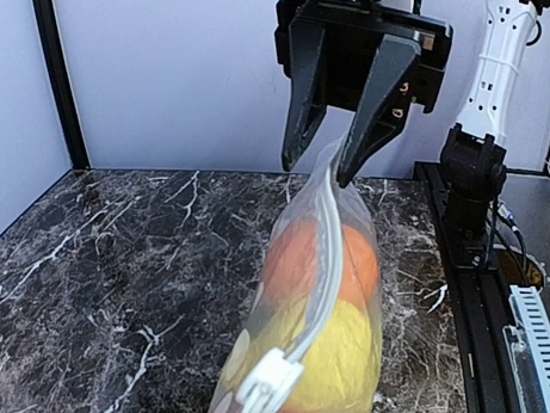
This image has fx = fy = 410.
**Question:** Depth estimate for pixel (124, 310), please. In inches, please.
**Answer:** Roughly 17.9 in from the viewpoint.

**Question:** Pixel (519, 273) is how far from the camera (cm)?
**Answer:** 48.2 cm, roughly.

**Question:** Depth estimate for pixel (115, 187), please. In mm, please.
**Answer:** 719 mm.

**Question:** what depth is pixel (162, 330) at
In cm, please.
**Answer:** 43.0 cm.

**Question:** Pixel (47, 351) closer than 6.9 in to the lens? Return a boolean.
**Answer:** false

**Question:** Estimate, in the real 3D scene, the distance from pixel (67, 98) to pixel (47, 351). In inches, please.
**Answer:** I get 23.6 in.

